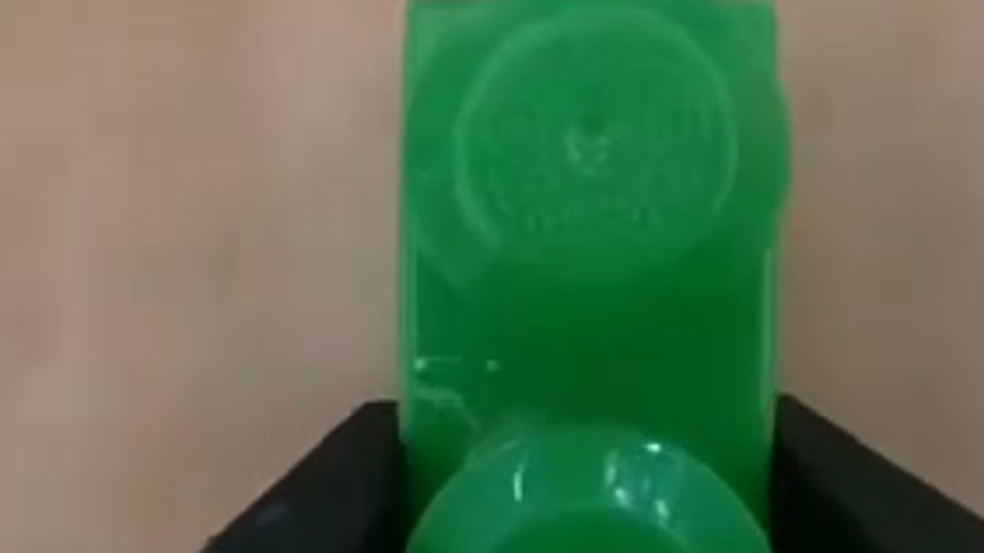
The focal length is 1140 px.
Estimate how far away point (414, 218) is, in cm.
8.4
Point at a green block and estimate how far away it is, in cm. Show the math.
Position in the image: (597, 120)
Edges: (399, 388), (771, 391)
Apparent size = √((771 − 399)² + (391 − 388)²) = 372 px
True size ≈ 2.8 cm
Distance from the camera = focal length × true size / apparent size = 1140 × 2.8 / 372 = 8.6 cm
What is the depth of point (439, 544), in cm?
7.6
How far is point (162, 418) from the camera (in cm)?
11.0
